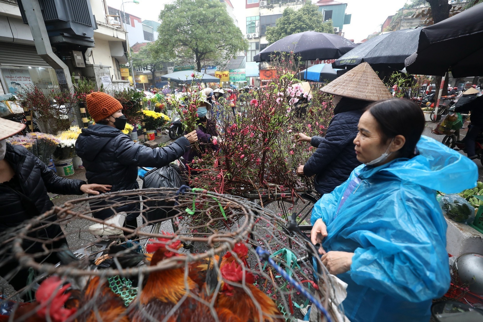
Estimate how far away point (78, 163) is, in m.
5.137
